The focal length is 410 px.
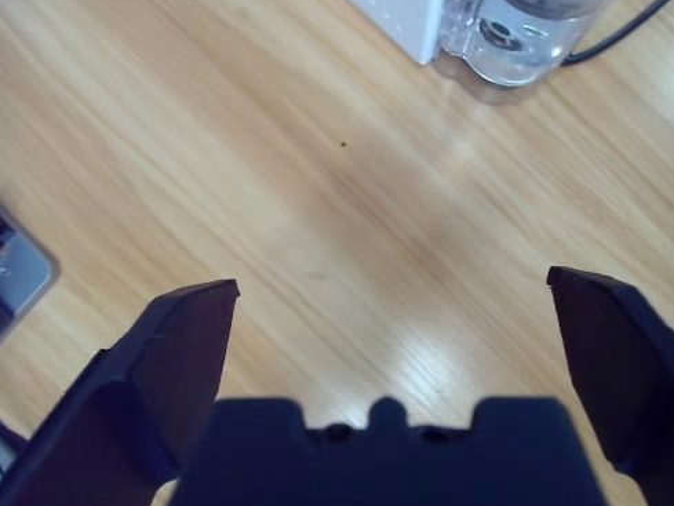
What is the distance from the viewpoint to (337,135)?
0.965 feet

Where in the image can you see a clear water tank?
(534, 7)

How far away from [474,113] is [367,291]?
143mm

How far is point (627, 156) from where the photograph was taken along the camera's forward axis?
0.883 ft

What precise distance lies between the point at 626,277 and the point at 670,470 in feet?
0.78

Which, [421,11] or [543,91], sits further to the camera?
[543,91]

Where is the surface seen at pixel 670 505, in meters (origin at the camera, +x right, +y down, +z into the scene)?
(0.062, 0.047, 0.064)

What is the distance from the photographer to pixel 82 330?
300 millimetres

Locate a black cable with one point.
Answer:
(652,7)

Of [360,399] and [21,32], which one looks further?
[21,32]

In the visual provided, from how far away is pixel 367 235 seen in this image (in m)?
0.28

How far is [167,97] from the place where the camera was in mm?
310

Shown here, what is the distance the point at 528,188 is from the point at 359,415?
0.642 feet

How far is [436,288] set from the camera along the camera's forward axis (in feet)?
0.90

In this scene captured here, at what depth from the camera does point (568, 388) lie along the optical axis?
257 millimetres

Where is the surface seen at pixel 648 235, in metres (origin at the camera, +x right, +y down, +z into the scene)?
(0.214, -0.014, 0.262)

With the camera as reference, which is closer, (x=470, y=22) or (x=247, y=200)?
(x=470, y=22)

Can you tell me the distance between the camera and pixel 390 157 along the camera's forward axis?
288mm

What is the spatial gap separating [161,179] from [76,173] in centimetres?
6.0
